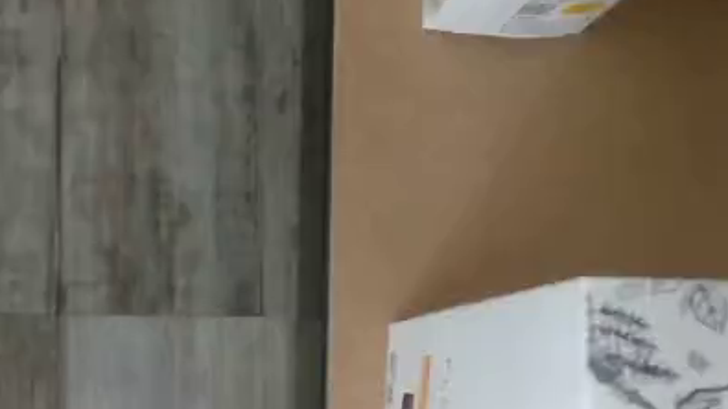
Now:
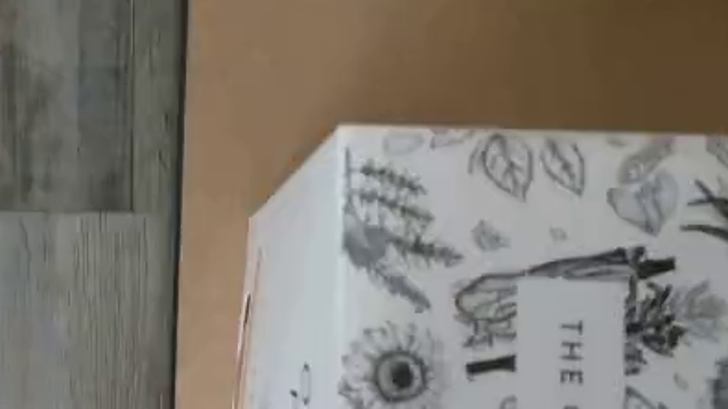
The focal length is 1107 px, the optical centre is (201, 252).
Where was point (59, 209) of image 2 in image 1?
[199, 313]
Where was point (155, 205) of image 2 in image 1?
[282, 310]
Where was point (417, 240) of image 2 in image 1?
[645, 363]
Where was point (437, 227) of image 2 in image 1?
[660, 353]
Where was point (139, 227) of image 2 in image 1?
[268, 330]
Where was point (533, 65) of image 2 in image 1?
[627, 196]
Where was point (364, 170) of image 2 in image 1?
[602, 310]
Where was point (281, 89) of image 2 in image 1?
[413, 215]
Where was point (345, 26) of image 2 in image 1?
[467, 163]
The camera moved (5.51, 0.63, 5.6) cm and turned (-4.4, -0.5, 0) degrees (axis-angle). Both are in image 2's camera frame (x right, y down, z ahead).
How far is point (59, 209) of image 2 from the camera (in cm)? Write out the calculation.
In image 1: (199, 313)
Lens distortion: small
With the camera's turn undone = (199, 313) rotated by (4.4, 0.5, 0) degrees = (209, 228)
Shift in x = 209 - 59 = 150 px
Pixels from centre = 209 - 201 = 8 px
Depth = (focal length × move right - pixels from centre × move ahead) / shift = (1107 × 5.51 - 8 × 5.6) / 150 = (6099.57 - 44.8) / 150 = 6054.77 / 150 = 40.4 cm
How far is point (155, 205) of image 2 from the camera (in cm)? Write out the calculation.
In image 1: (282, 310)
Lens distortion: small
With the camera's turn undone = (282, 310) rotated by (4.4, 0.5, 0) degrees = (292, 225)
Shift in x = 292 - 155 = 137 px
Pixels from centre = 292 - 201 = 91 px
Depth = (focal length × move right - pixels from centre × move ahead) / shift = (1107 × 5.51 - 91 × 5.6) / 137 = (6099.57 - 509.6) / 137 = 5589.97 / 137 = 40.8 cm
